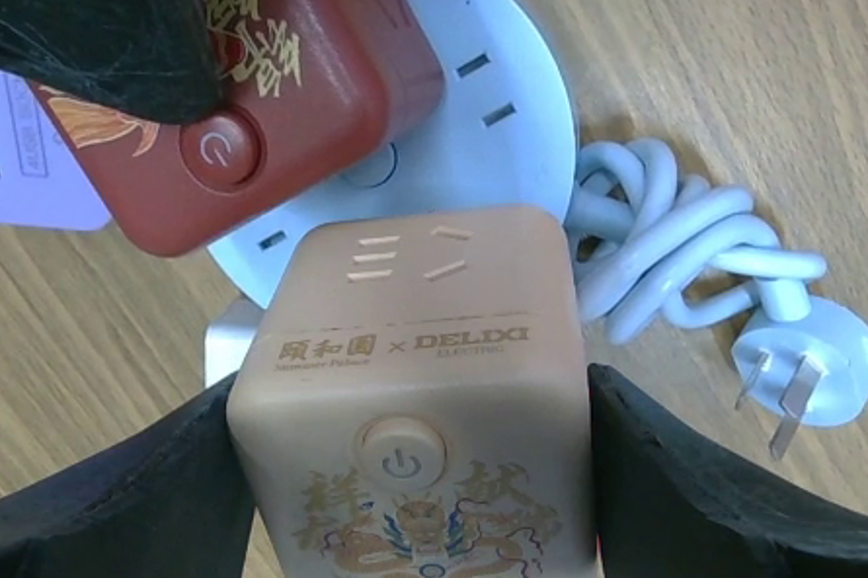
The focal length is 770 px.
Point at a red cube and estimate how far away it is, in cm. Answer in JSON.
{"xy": [262, 24], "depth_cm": 12.1}
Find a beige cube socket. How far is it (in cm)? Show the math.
Location: (410, 395)
Opposite edges: (230, 431), (588, 403)
Apparent size = sqrt((588 - 230)**2 + (431 - 403)**2) = 359 px
Actual size ~ 5.4 cm
Distance = focal length * actual size / apparent size = 770 * 5.4 / 359 = 11.6 cm
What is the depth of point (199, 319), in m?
0.237
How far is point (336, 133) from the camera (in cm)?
12.6
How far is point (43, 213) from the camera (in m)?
0.197
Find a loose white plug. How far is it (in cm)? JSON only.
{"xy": [800, 366], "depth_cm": 20.0}
